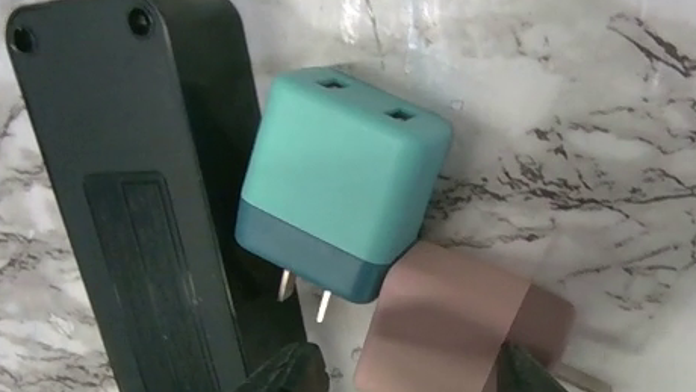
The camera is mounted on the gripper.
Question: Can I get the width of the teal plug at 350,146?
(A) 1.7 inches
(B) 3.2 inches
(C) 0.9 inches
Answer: A

